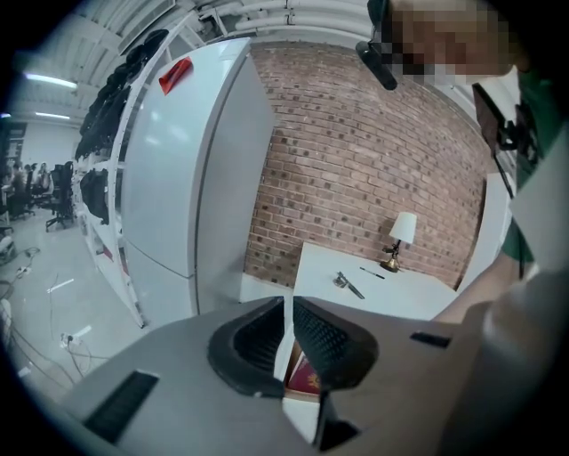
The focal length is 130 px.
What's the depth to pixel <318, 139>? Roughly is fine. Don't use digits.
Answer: seventy-seven centimetres
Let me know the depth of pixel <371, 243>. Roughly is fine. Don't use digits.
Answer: eighty-three centimetres
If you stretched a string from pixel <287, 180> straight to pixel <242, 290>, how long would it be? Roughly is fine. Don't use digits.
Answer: ninety-five centimetres
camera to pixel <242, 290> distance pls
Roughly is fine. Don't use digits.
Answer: one hundred five centimetres
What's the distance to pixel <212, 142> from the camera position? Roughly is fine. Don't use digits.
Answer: thirty-three centimetres
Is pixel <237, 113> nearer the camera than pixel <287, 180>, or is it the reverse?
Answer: pixel <237, 113>
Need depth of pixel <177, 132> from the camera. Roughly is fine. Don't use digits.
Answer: twenty-seven centimetres
